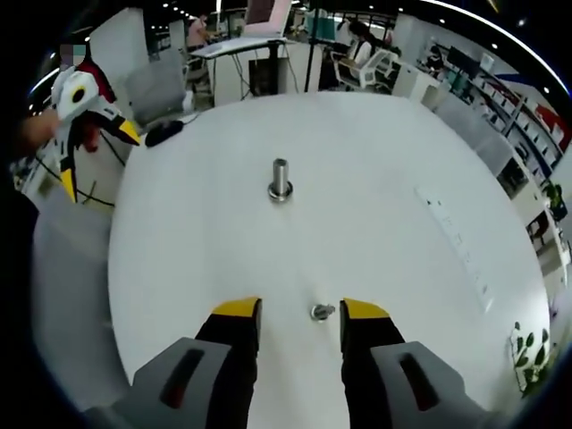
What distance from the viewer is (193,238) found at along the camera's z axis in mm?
239

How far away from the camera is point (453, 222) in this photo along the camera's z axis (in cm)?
28.1

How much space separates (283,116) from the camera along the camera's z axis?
0.416 metres

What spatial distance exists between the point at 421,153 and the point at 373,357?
0.509 metres

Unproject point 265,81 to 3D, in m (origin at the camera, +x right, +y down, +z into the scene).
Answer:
(-0.330, -1.662, 1.848)

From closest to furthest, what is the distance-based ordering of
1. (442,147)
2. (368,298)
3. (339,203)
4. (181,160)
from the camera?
(368,298)
(339,203)
(181,160)
(442,147)

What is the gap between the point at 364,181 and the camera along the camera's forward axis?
0.312 metres

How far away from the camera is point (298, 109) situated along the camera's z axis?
442 millimetres

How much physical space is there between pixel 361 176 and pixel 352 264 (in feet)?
0.544

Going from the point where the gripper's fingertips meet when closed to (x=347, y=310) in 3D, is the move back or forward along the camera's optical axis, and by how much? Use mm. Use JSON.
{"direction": "back", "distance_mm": 33}

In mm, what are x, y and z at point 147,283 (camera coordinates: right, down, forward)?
(-203, 90, 195)

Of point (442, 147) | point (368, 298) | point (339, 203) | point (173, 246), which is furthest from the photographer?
point (442, 147)

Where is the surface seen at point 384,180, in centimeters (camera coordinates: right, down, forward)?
(17.0, -7.0, 31.9)

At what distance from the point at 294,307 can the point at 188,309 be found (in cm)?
13.1

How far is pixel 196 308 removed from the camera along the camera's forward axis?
0.189 metres

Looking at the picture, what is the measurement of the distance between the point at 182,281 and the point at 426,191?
0.452 m

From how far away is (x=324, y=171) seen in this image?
320 millimetres

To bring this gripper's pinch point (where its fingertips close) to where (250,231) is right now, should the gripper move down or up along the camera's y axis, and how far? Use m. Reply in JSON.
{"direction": "up", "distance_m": 0.044}

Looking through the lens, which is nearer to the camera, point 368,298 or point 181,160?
point 368,298

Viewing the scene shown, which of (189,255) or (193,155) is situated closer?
(189,255)

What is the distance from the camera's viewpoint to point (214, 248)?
234mm

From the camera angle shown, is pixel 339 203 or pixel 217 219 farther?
pixel 339 203

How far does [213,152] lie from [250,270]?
24.8cm

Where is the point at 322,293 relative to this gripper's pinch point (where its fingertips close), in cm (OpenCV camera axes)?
(3.1, 2.7, 8.6)

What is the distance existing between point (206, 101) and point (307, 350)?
272.1 cm

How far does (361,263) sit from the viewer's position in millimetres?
235

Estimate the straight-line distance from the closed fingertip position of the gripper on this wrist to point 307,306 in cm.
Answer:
8.8
